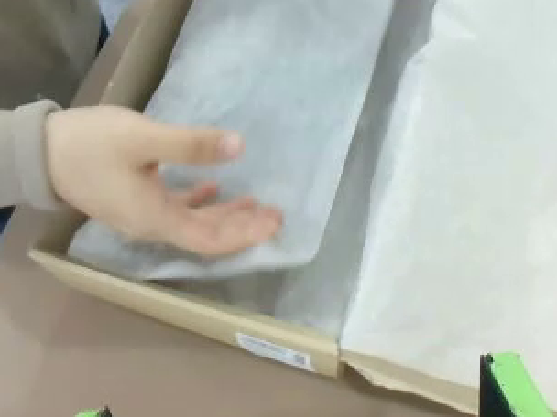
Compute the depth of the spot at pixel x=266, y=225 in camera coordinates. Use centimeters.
The spot at pixel x=266, y=225 sits about 40.3 cm away.
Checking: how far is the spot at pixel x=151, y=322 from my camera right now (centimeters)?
I'd estimate 51.7 cm.
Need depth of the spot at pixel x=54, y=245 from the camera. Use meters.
I'd estimate 0.456 m.
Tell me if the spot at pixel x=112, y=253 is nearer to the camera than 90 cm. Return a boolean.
true
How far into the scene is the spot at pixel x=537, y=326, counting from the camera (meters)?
Somewhere near 0.452 m.
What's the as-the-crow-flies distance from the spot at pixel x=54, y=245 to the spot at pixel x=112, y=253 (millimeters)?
Best guess: 43 mm.
